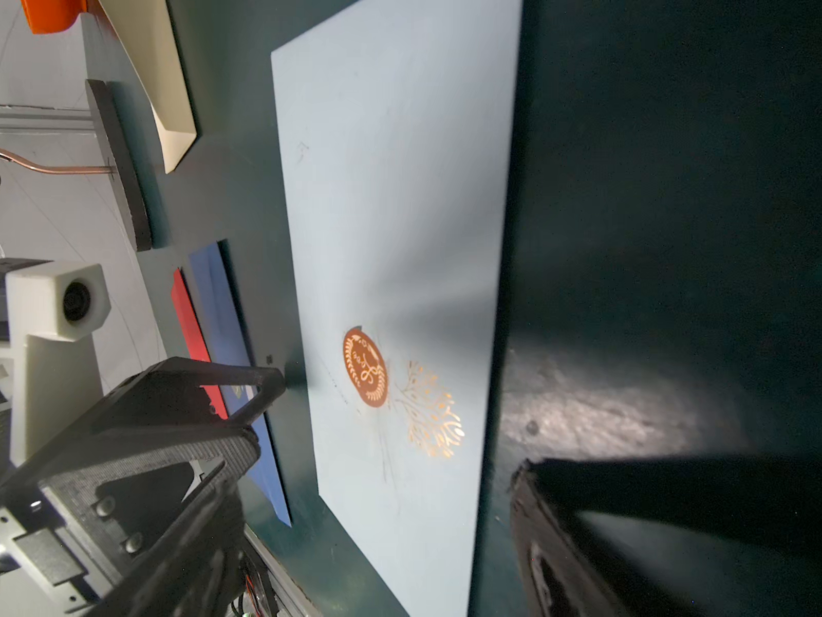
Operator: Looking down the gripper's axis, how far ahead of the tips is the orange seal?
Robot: Something like 0.054 m.
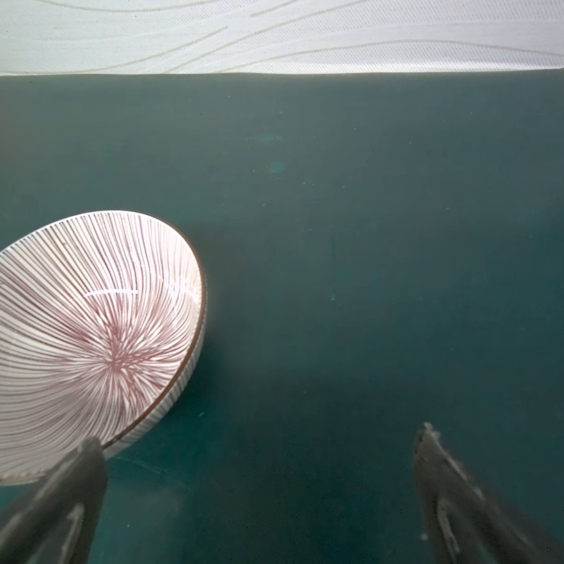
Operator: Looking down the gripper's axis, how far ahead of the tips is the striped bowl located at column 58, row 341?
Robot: Something like 0.083 m.
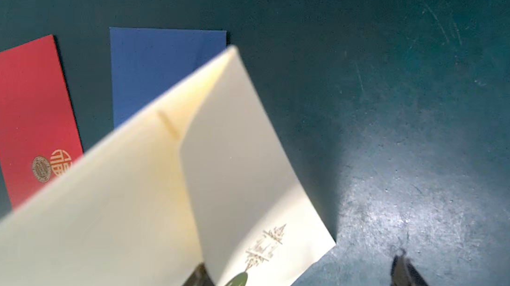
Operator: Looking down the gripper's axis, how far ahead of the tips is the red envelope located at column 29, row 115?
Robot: Something like 0.204 m.
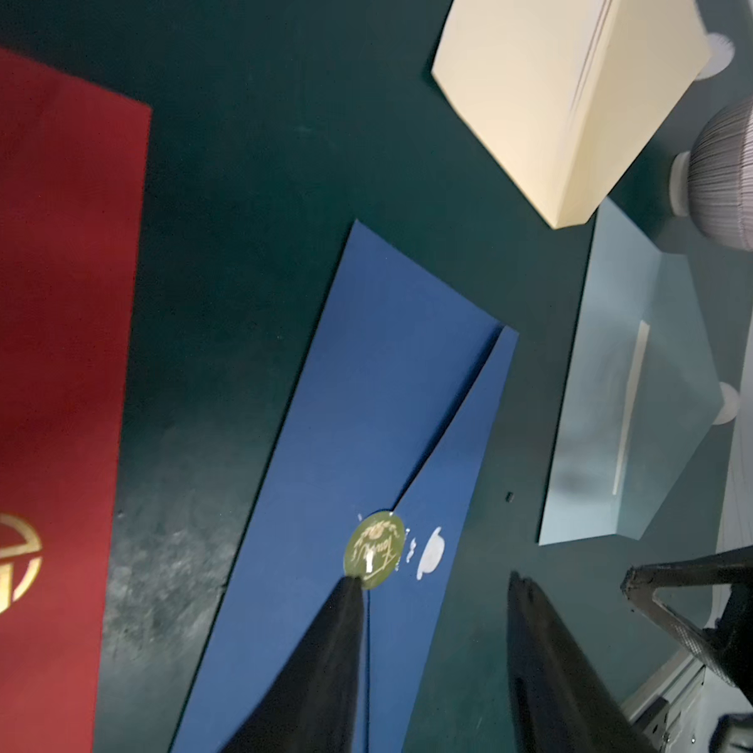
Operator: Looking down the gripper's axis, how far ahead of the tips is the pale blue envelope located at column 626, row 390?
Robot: Something like 0.222 m.
